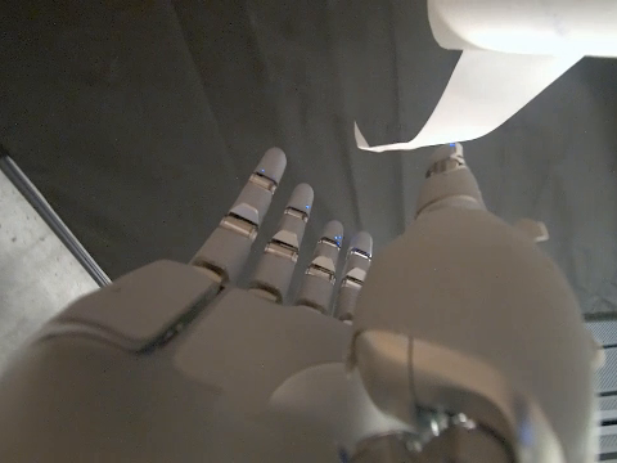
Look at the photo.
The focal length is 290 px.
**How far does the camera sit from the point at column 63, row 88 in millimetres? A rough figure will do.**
Its depth is about 478 millimeters.

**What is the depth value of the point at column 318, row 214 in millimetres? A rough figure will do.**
Somewhere near 557 millimeters.

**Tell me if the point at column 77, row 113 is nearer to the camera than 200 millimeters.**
Nope.

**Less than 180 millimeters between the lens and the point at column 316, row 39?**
Nope.

